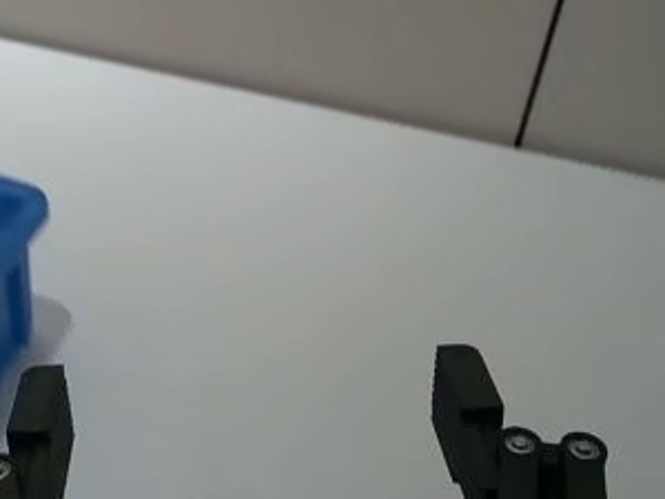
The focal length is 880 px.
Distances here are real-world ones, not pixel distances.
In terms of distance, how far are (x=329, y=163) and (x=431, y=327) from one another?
13.7 centimetres

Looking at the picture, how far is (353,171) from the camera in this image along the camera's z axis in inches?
20.26

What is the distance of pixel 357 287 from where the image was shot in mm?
440

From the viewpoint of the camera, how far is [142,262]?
43.0cm

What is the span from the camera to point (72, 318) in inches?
15.50

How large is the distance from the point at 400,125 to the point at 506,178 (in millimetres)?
76

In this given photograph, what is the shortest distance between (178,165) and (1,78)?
0.154 m

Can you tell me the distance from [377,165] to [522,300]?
12.5 centimetres

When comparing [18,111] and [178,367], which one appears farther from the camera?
[18,111]

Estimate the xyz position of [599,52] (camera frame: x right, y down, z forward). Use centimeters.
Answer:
(15.5, -11.6, 52.3)

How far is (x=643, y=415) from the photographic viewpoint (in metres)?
0.403

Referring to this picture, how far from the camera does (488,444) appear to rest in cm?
16.2

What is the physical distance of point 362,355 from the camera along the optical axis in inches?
15.91

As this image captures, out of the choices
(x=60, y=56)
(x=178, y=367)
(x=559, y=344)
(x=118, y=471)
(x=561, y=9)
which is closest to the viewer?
(x=118, y=471)

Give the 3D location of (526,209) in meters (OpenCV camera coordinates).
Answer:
(0.108, -0.024, 0.511)

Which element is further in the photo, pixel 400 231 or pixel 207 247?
pixel 400 231

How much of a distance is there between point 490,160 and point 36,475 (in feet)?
1.419

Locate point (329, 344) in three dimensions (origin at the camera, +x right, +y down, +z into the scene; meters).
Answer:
(-0.003, 0.043, 0.406)

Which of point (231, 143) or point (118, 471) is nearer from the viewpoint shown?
point (118, 471)

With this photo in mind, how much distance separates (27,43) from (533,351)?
404 mm

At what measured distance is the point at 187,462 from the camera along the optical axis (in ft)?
1.134

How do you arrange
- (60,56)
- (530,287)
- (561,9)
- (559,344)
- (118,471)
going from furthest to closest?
(60,56)
(561,9)
(530,287)
(559,344)
(118,471)

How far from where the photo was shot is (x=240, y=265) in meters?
0.438
